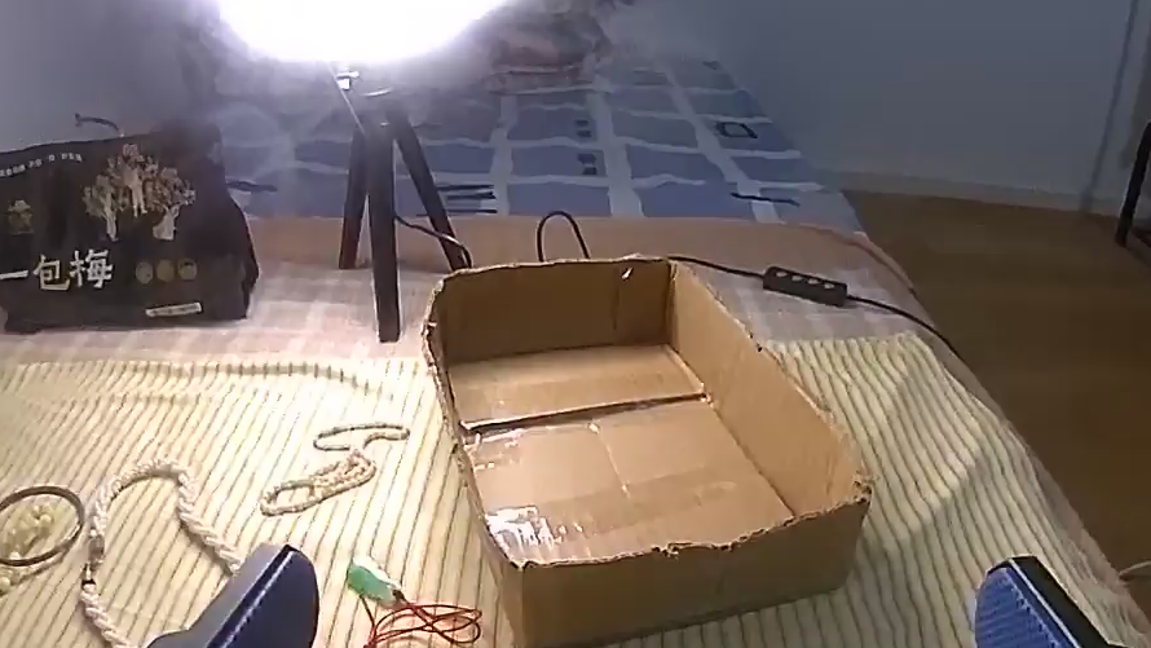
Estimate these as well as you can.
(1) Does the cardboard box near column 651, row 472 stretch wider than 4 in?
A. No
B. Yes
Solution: B
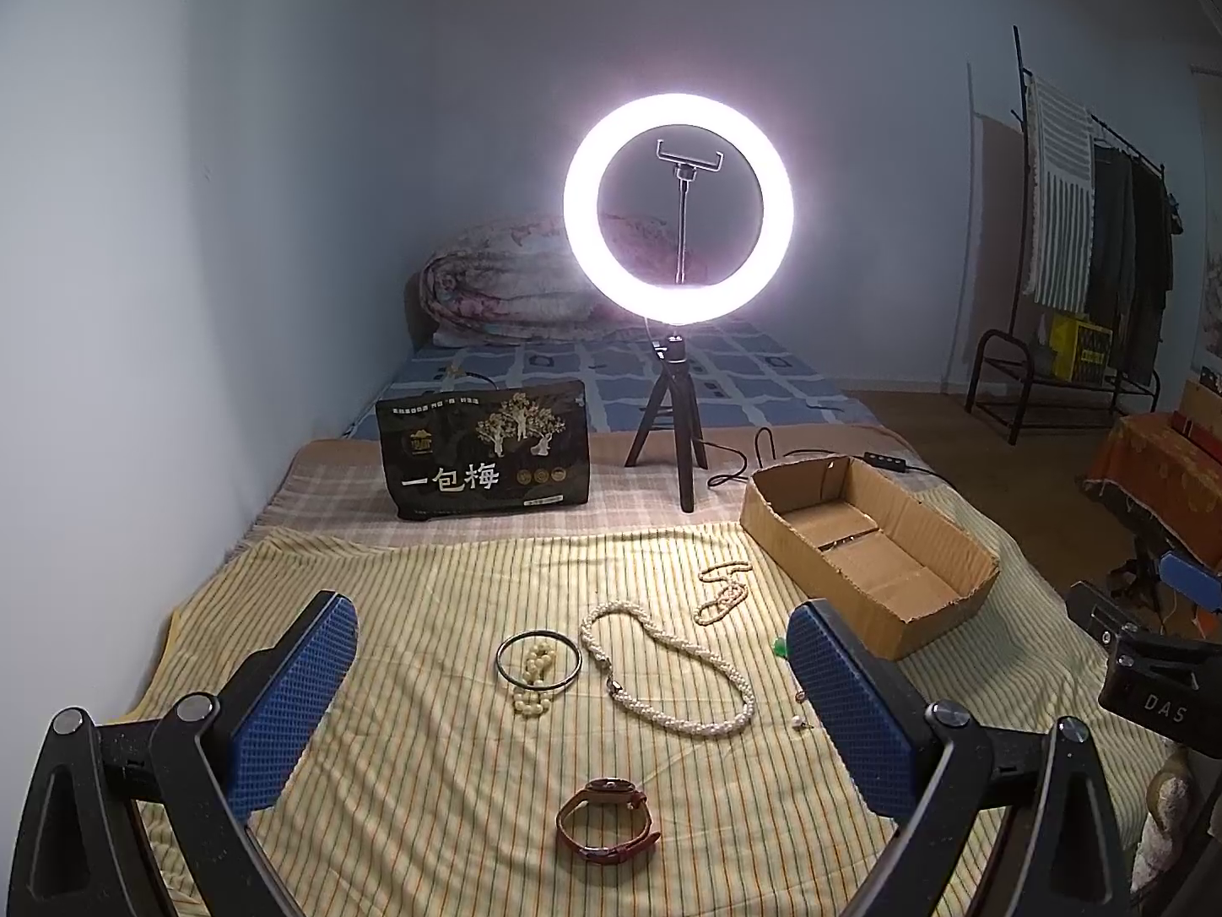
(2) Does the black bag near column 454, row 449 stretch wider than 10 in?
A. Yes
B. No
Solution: B
